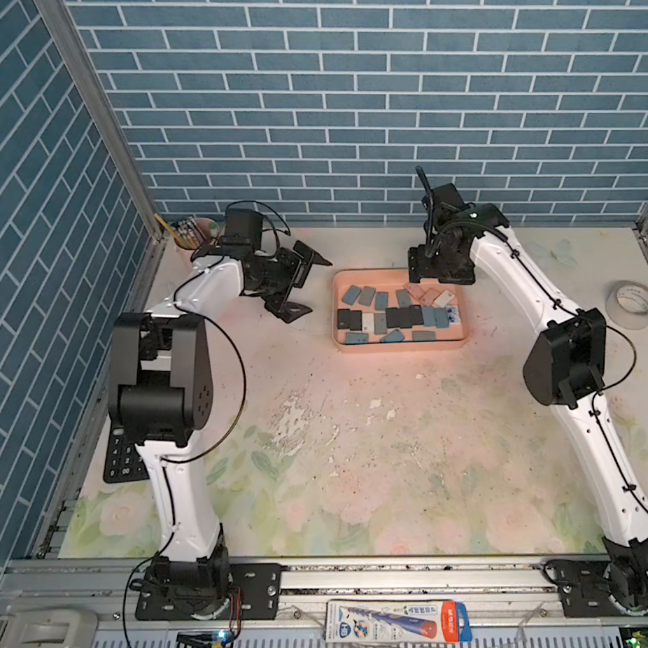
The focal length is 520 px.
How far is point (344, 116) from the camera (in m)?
1.04
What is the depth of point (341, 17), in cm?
89.4
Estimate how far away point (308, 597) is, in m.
0.76
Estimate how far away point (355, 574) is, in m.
0.78
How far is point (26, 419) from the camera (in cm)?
81.3
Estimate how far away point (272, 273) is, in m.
0.86
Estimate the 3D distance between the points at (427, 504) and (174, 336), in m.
0.52
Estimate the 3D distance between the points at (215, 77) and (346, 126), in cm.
26.6
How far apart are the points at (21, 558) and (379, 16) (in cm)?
106.0
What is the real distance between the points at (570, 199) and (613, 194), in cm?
9.6
